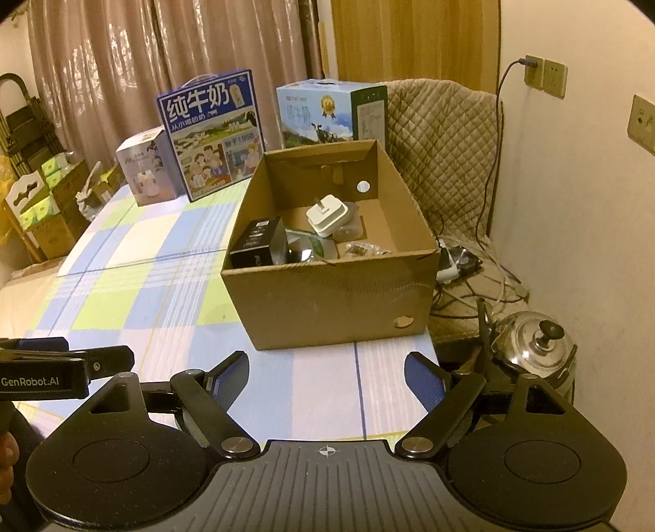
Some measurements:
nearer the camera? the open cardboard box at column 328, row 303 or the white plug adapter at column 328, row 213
the open cardboard box
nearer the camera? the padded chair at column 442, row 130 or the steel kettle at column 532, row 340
the steel kettle
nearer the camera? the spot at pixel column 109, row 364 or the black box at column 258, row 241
the spot at pixel column 109, row 364
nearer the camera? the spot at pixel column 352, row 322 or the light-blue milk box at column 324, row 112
the spot at pixel column 352, row 322
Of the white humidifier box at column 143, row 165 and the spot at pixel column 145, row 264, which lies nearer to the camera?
the spot at pixel column 145, row 264
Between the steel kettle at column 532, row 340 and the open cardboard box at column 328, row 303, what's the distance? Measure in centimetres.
44.0 centimeters
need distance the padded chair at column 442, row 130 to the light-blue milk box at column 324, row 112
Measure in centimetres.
36.4 centimeters
